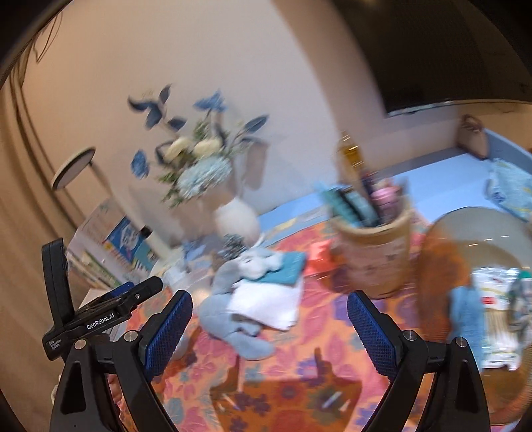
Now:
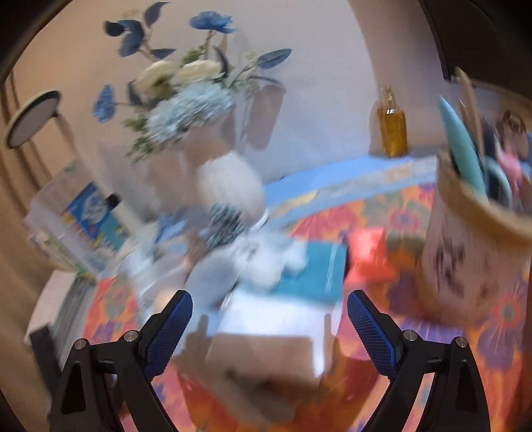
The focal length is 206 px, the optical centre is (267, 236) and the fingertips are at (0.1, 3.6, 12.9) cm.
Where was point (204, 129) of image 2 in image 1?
[216, 187]
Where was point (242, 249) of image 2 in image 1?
[243, 259]
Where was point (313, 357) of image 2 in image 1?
[284, 317]
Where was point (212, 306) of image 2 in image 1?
[227, 292]
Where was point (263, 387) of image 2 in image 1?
[257, 335]
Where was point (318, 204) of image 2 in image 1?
[295, 228]
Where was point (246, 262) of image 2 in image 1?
[245, 266]
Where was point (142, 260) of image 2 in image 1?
[178, 273]
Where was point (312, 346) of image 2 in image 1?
[283, 310]
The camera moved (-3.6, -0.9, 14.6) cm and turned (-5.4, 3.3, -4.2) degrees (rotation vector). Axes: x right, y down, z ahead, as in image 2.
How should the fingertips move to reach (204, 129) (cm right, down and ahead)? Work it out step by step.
Same point in image 1: (216, 187)
Lens distortion: too large to triangulate
Depth by eye ≈ 20.3 cm
Right of the camera ≈ -7.0 cm
Down from the camera ≈ -12.1 cm
Offset = (right, down, depth) − fingertips = (-7.0, -12.1, 20.3) − (0.1, 3.6, 12.9) = (-7.1, -15.7, 7.4) cm
Between the fingers? no
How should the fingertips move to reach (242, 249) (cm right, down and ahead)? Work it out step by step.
Same point in image 1: (243, 259)
Lens distortion: too large to triangulate
Depth by eye ≈ 18.2 cm
Right of the camera = (x − centre x) × depth ÷ focal length = (242 − 267) × 18.2 ÷ 206 = -2.2 cm
Down from the camera = (y − centre y) × depth ÷ focal length = (249 − 236) × 18.2 ÷ 206 = 1.1 cm
Offset = (right, down, depth) − fingertips = (-2.2, 1.1, 18.2) − (0.1, 3.6, 12.9) = (-2.3, -2.5, 5.3) cm
Between the fingers? no
